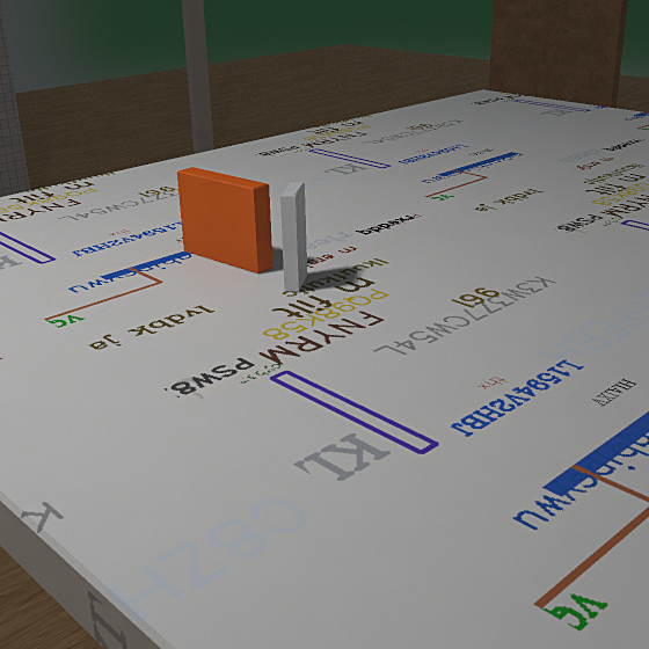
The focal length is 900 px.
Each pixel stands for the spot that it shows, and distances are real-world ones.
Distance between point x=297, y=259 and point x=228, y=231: 6.1 cm
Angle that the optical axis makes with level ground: 24 degrees
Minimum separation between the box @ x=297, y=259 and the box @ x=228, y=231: 1.8 cm
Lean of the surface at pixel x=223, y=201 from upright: 0 degrees
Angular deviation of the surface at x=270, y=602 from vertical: 90 degrees
